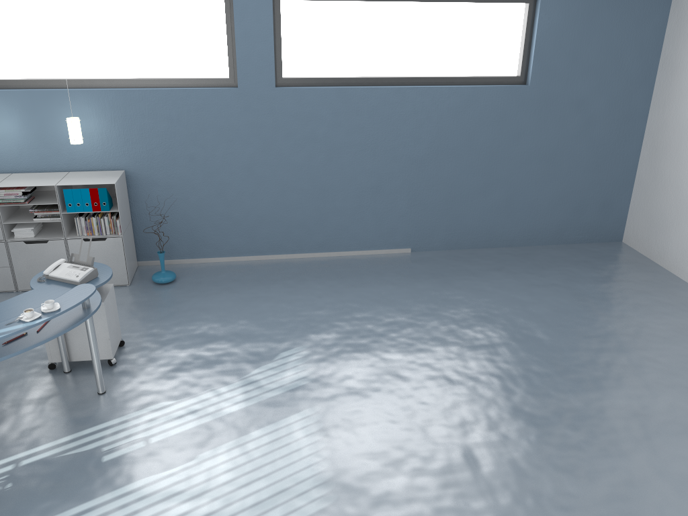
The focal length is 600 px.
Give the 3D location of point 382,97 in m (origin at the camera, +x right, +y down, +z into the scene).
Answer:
(0.43, -1.79, 6.64)

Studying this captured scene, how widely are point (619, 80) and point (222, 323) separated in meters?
5.32

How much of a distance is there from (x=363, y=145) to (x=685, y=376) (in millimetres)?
3938

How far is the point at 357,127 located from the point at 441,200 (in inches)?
54.6

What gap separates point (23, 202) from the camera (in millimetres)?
5965

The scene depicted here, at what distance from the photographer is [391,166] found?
6975 mm

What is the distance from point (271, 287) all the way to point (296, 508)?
3.11 m

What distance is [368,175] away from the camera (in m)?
6.97

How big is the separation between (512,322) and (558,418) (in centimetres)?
146

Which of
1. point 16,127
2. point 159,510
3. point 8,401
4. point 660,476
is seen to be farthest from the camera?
point 16,127

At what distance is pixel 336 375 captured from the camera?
4.95m

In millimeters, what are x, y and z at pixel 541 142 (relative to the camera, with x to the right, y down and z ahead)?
(2364, -1381, 7141)

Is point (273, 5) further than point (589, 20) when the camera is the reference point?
No

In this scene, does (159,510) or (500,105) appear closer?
(159,510)

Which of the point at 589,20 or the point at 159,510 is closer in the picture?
the point at 159,510

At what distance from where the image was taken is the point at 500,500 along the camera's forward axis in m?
3.71

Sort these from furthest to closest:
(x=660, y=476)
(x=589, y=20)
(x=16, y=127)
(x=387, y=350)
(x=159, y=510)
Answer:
(x=589, y=20)
(x=16, y=127)
(x=387, y=350)
(x=660, y=476)
(x=159, y=510)

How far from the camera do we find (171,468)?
3.93 meters

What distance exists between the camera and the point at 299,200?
696cm

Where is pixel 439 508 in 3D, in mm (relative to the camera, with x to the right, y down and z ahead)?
(586, 1532, 3646)

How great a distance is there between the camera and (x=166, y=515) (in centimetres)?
357

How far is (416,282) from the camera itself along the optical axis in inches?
261

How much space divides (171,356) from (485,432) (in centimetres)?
270
